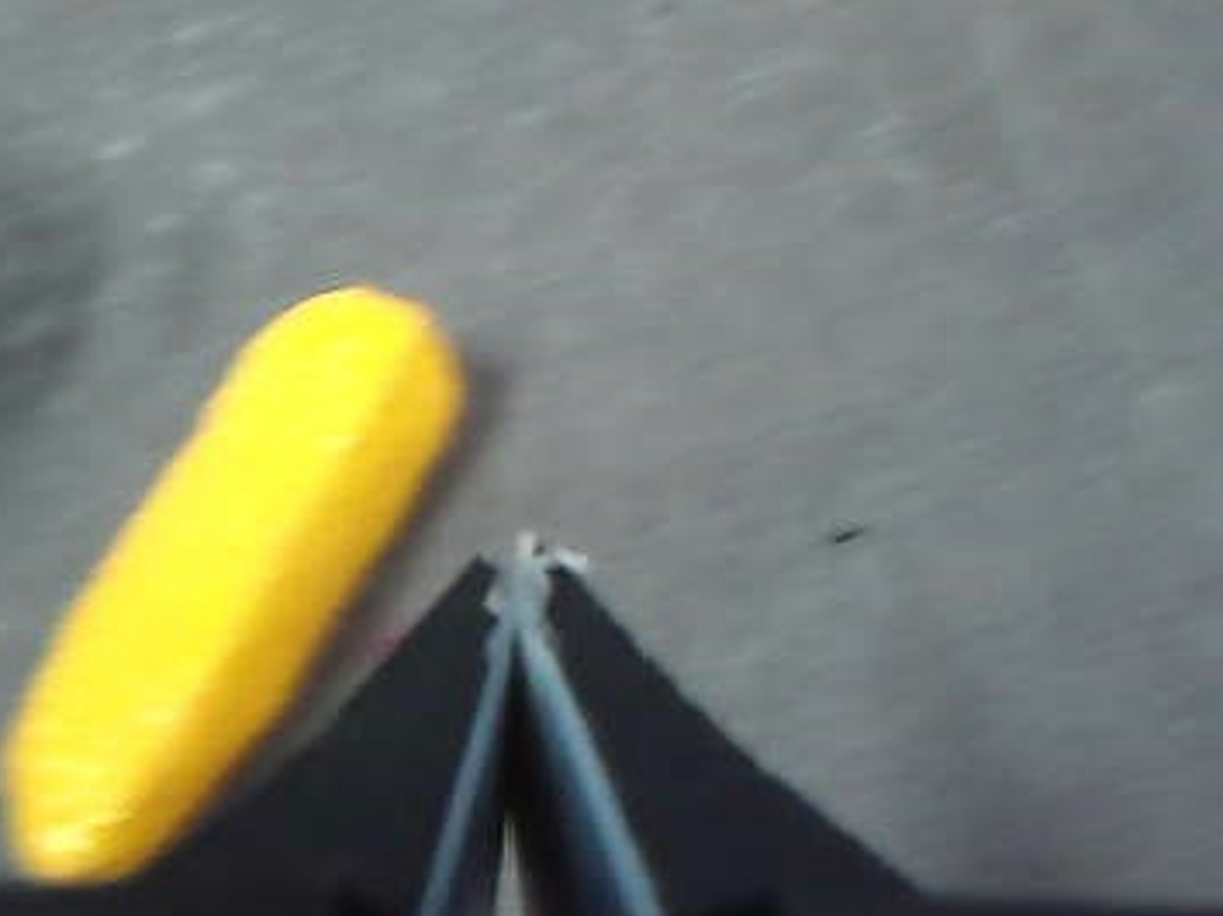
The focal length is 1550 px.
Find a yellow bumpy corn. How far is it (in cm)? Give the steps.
Position in the image: (184, 644)
Edges: (127, 526), (314, 649)
Apparent span = √((314 − 127)² + (649 − 526)²) = 224 px
Real span ≈ 4.3 cm
Depth = focal length × real span / apparent span = 1550 × 4.3 / 224 = 29.8 cm
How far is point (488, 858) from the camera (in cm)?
11.0
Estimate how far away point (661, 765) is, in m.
0.092
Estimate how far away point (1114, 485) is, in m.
0.279
